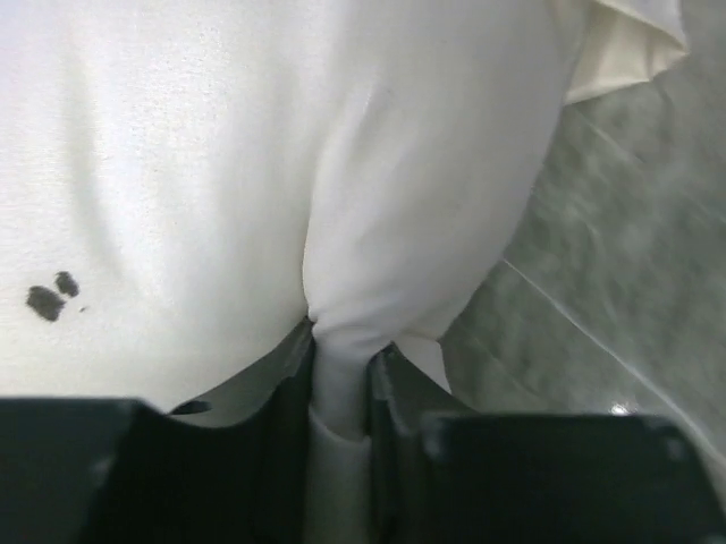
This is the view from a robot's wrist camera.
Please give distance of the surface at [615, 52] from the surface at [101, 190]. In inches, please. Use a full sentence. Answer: The actual distance between the surface at [615, 52] and the surface at [101, 190] is close to 9.1 in.
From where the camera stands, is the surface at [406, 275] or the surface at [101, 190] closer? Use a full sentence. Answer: Looking at the surface at [406, 275] and the surface at [101, 190], the camera sits closer to the surface at [406, 275].
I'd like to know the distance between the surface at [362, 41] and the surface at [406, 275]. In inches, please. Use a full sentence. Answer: The straight-line distance between the surface at [362, 41] and the surface at [406, 275] is 2.9 in.
